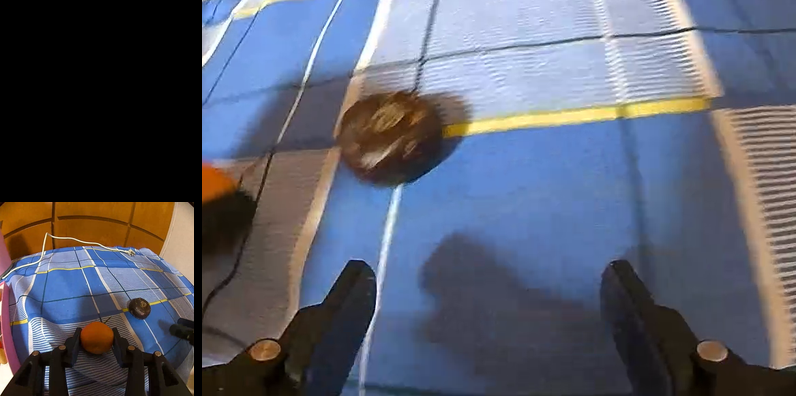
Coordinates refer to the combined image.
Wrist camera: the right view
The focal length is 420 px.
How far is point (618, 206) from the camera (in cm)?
14.1
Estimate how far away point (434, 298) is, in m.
0.137
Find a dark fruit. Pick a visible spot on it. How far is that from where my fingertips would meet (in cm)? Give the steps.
Where the fingertips would meet: pixel (491, 269), depth ≈ 12.9 cm
Dark fruit: pixel (390, 137), depth ≈ 15.8 cm
Forward = object depth - fingertip depth = 15.8 - 12.9 = 2.9 cm
Right of the fingertips ≈ -3.8 cm
Down from the fingertips ≈ -4.3 cm
Distance = sqrt(forward^2 + right^2 + down^2) = sqrt(2.9^2 + (-3.8)^2 + (-4.3)^2) = 6.4 cm
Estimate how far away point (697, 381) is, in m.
0.065
